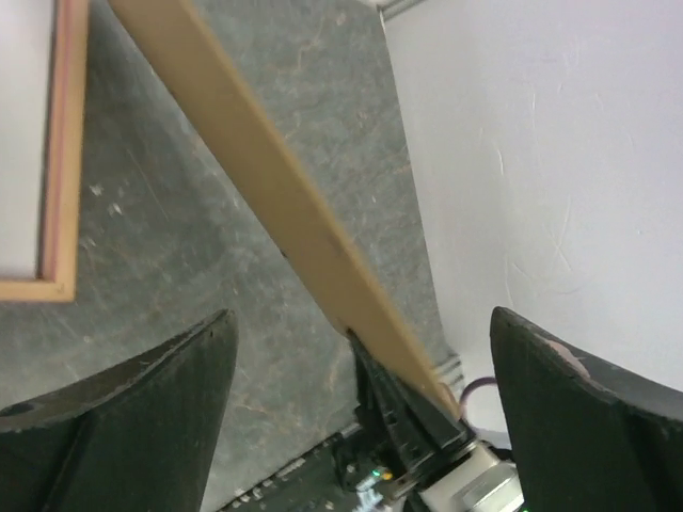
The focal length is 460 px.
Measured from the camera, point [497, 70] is 82cm away.
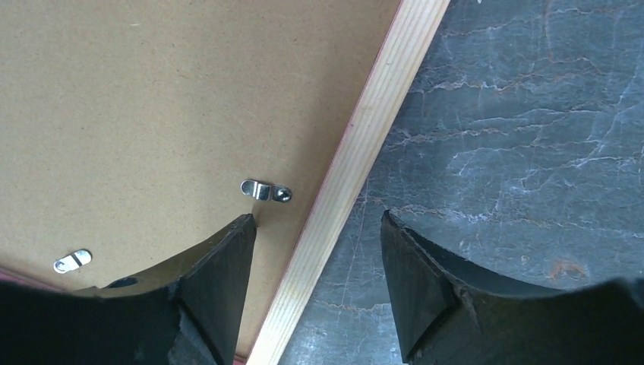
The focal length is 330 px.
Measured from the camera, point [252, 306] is 17cm away.
